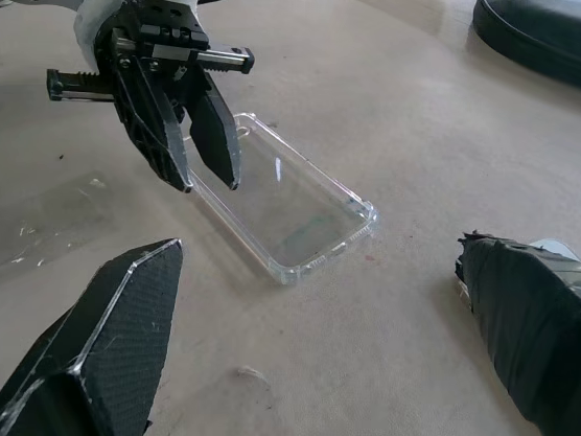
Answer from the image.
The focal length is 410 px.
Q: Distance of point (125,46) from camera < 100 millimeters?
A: Nope.
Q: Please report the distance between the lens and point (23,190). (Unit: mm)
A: 257 millimeters.
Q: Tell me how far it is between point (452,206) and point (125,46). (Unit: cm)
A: 18.9 centimeters.
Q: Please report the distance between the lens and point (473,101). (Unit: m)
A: 0.295 meters.
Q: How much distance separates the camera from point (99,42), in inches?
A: 8.3 inches.
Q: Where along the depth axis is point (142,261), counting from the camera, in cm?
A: 7.9 centimeters.
